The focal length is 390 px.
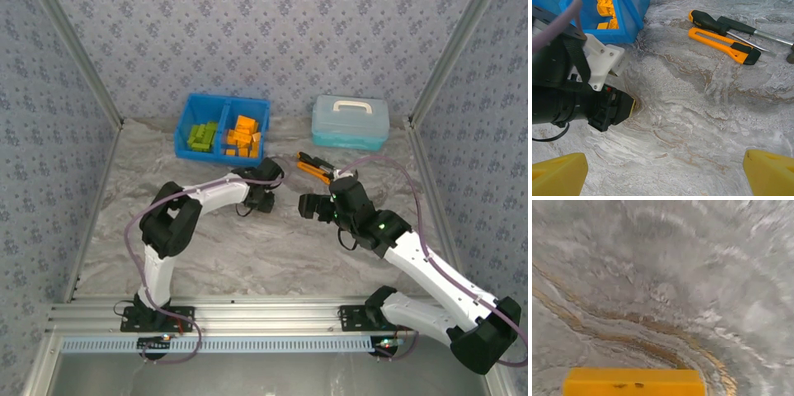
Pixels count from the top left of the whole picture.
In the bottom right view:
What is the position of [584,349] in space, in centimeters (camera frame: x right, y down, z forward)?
(-2.4, 1.5, 11.5)

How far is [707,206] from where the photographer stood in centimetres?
11.4

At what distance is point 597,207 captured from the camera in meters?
0.11

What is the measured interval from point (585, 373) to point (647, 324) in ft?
0.11

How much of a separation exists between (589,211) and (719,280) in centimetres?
4.3

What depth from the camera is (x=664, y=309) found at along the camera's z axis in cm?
11.6

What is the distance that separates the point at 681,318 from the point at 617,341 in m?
0.02

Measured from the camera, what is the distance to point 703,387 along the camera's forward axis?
8.5 centimetres

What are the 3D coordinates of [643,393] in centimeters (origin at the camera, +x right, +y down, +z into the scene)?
(-0.4, 2.1, 8.4)

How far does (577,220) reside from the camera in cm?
11.0

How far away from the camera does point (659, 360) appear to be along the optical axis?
11.7 centimetres

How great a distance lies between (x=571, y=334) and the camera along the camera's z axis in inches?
4.48

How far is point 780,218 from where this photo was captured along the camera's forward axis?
0.12 metres

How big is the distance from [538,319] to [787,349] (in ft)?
0.25
